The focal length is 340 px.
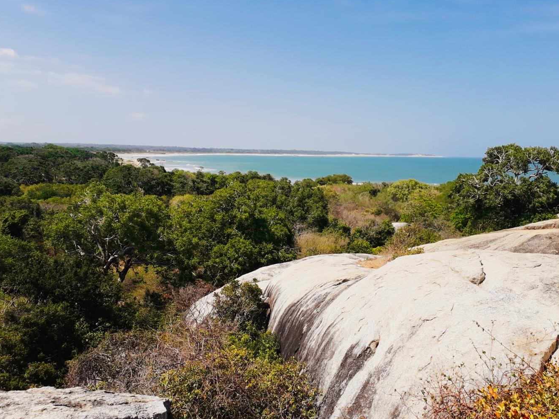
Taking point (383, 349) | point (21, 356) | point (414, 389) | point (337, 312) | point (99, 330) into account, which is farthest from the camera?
point (99, 330)

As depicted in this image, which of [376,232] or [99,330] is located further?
[376,232]

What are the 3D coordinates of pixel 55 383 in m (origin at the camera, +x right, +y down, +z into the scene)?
(-7.27, 5.65, 10.98)

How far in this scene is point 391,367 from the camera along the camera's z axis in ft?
21.9

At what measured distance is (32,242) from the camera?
26.0 m

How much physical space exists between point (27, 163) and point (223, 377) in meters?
78.7

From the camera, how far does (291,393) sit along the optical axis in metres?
7.66

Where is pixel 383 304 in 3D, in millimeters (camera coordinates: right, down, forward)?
(2526, 2312, 8336)

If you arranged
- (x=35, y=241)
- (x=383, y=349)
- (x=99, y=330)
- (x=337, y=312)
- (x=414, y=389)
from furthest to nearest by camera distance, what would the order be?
1. (x=35, y=241)
2. (x=99, y=330)
3. (x=337, y=312)
4. (x=383, y=349)
5. (x=414, y=389)

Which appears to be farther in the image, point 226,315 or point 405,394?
point 226,315

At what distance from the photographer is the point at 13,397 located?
476 cm

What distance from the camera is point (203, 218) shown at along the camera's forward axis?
21.9 meters

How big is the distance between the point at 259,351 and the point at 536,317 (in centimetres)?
769

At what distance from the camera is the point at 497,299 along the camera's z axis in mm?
7075

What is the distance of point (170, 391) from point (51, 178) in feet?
231

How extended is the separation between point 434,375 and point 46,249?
1222 inches

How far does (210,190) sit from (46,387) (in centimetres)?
5443

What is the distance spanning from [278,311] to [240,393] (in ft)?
17.8

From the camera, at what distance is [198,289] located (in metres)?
18.7

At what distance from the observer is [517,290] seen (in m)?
7.37

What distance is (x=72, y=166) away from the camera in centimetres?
6823

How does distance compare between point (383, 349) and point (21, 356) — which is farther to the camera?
point (21, 356)

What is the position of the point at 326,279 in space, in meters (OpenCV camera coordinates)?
(1.69, 2.53, 12.21)
